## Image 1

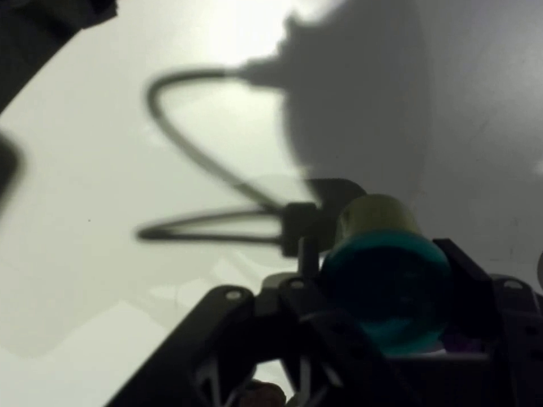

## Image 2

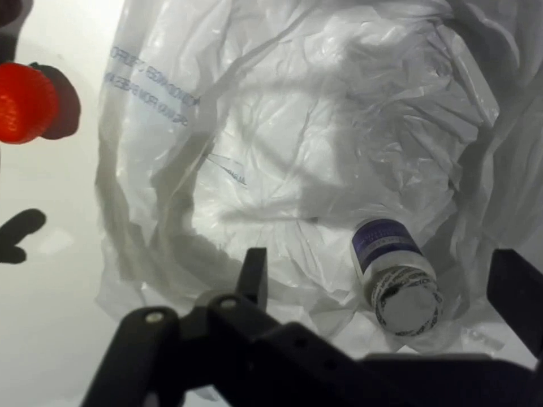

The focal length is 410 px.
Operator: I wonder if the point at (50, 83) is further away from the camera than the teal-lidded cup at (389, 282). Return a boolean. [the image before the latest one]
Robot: true
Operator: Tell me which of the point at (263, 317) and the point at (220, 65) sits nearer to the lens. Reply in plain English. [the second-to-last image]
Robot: Between the point at (263, 317) and the point at (220, 65), the one more in the foreground is the point at (263, 317).
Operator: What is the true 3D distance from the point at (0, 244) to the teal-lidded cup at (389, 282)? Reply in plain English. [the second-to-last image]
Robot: The actual distance between the point at (0, 244) and the teal-lidded cup at (389, 282) is close to 22.5 centimeters.
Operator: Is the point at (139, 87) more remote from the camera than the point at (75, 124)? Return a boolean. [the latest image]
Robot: false
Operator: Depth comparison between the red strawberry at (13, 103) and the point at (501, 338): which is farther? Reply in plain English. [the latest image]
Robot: Comparing how far the red strawberry at (13, 103) and the point at (501, 338) are from the camera, the farther is the point at (501, 338).
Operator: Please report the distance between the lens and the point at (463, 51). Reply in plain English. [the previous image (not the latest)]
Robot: In camera coordinates, the point at (463, 51) has a depth of 18.9 centimeters.
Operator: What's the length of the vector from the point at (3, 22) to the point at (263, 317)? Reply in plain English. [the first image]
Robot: Measured in 3D, the distance from the point at (3, 22) to the point at (263, 317) is 19.5 centimeters.
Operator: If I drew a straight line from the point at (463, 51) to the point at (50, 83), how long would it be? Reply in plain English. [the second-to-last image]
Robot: As the crow flies, the point at (463, 51) to the point at (50, 83) is 20.2 centimeters.
